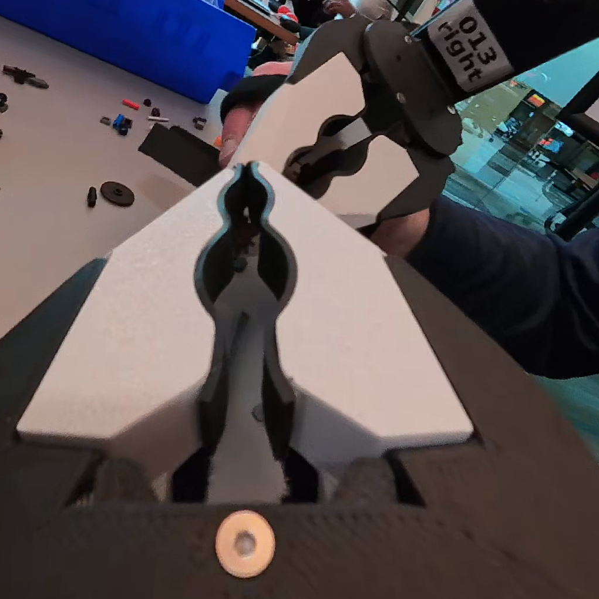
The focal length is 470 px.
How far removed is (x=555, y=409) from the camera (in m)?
0.075

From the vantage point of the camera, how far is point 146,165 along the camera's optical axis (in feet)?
1.161

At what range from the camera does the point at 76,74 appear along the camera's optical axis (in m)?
0.387

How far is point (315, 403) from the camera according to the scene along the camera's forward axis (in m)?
0.072

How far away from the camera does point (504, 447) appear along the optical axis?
7.0 cm

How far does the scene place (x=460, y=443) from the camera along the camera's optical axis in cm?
7.0

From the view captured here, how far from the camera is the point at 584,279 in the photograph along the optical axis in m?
0.423

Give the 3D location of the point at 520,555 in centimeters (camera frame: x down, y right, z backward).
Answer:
(2.6, 2.3, -6.0)

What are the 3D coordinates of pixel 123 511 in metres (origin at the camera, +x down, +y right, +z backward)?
(0.022, -0.020, -0.055)

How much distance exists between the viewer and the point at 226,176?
117 millimetres

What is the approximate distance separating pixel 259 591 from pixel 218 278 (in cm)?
6.3

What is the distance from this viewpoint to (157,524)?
0.054 meters

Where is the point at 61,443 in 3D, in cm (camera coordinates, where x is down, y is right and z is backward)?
(1.8, -3.2, -6.4)
